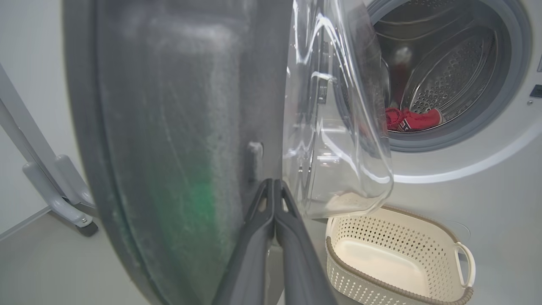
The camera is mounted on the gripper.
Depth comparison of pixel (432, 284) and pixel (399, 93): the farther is pixel (399, 93).
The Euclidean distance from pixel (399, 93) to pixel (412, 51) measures 10 cm.
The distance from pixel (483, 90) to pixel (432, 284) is 42 cm.
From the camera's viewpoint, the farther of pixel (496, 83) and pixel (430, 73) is pixel (430, 73).
